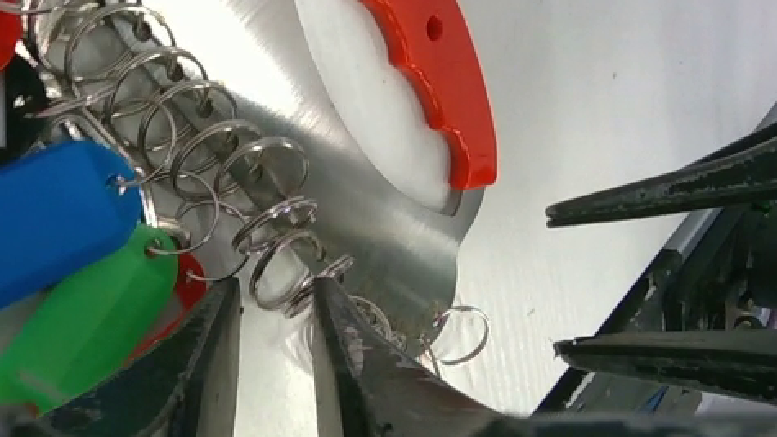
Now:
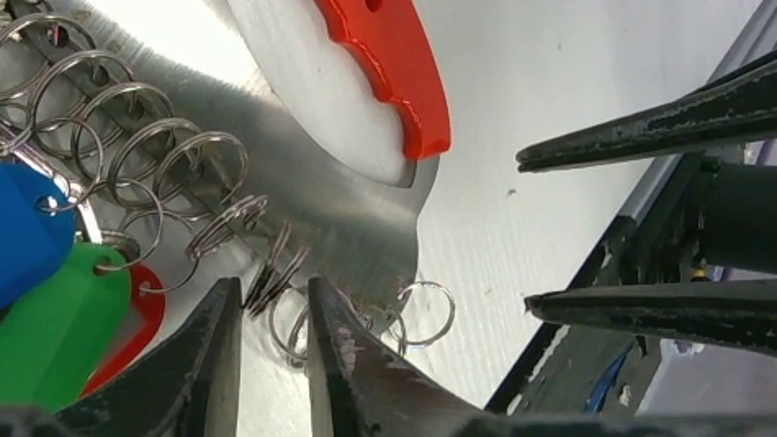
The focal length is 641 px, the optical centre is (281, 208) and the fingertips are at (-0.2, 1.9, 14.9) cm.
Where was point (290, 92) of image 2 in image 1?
[348, 109]
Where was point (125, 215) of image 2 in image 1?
[181, 204]
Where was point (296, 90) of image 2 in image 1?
[354, 108]
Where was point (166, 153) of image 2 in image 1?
[228, 152]
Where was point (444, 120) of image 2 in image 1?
[491, 153]
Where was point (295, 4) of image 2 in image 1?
[359, 25]
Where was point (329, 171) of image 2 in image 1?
[378, 189]
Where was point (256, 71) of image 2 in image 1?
[318, 85]
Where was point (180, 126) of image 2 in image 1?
[244, 129]
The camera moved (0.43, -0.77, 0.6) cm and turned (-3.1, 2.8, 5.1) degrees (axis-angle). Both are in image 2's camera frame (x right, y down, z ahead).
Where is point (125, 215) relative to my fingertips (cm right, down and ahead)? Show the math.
In image 1: (181, 204)
Lens distortion: small
Corrected for the turn = (181, 204) rotated by (3.1, -2.8, -5.1) degrees = (147, 180)
Disparity in y = 180 - 215 = -35 px
Pixels from centre = 180 - 208 = -28 px
Depth = (focal length * move down - pixels from centre * move ahead) / disparity = (641 * (-0.77) - (-28) * 0.6) / (-35) = (-493.57 - (-16.8)) / (-35) = -476.77 / (-35) = 13.6 cm
Right of the camera = (x - centre x) * depth / focal length = (125 - 281) * 13.6 / 641 = -3.3 cm
Down from the camera = (y - centre y) * depth / focal length = (215 - 208) * 13.6 / 641 = 0.1 cm
Offset = (right, down, depth) - fingertips = (-3.3, 0.1, 13.6) - (-0.2, 1.9, 14.9) = (-3.1, -1.8, -1.3) cm
Would closing now pinch that exact spot? no
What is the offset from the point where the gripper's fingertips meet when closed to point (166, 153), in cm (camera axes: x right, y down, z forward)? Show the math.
In image 1: (228, 152)
Lens distortion: small
Corrected for the turn = (228, 152) rotated by (3.1, -2.8, -5.1) degrees = (190, 123)
Disparity in y = 123 - 153 = -30 px
Pixels from centre = 123 - 208 = -85 px
Depth = (focal length * move down - pixels from centre * move ahead) / disparity = (641 * (-0.77) - (-85) * 0.6) / (-30) = (-493.57 - (-51)) / (-30) = -442.57 / (-30) = 14.8 cm
Right of the camera = (x - centre x) * depth / focal length = (166 - 281) * 14.8 / 641 = -2.7 cm
Down from the camera = (y - centre y) * depth / focal length = (153 - 208) * 14.8 / 641 = -1.3 cm
Offset = (right, down, depth) - fingertips = (-2.7, -1.3, 14.8) - (-0.2, 1.9, 14.9) = (-2.5, -3.2, -0.1) cm
Would closing now pinch that exact spot? no
